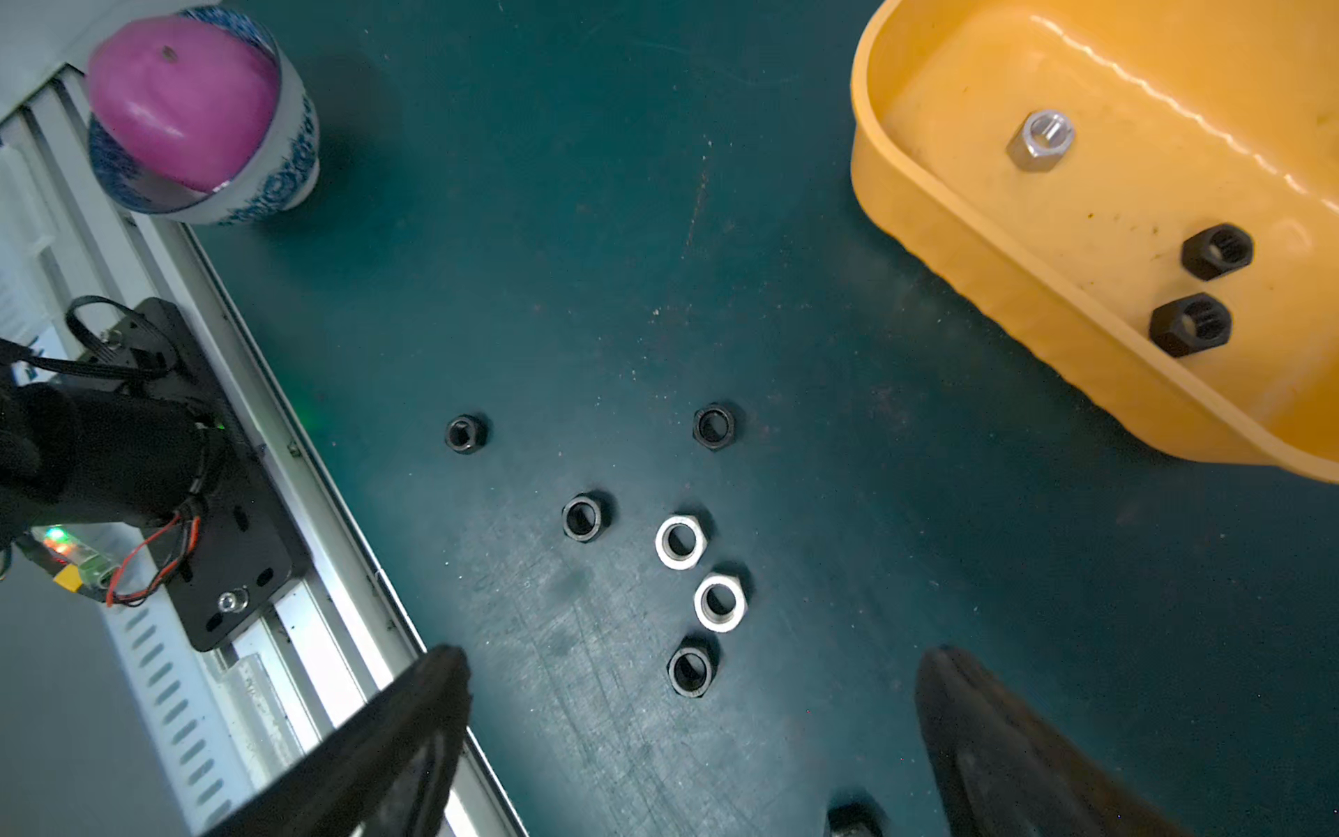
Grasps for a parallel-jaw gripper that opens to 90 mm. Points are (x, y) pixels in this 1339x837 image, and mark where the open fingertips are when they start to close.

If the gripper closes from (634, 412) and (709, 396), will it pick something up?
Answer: No

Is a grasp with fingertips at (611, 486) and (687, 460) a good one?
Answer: No

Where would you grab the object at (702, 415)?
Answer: [[674, 437], [752, 417]]

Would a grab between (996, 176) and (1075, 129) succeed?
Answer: Yes

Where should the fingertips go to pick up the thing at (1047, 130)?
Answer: [[988, 156], [1079, 147]]

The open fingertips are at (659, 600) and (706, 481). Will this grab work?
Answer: Yes

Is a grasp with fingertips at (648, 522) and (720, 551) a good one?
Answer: Yes

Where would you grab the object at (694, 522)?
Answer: [[628, 554], [734, 525]]

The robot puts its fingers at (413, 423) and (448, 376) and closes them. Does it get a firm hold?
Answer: No

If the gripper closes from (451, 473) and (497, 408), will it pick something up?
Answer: Yes

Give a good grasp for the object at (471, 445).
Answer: [[457, 475], [480, 398]]

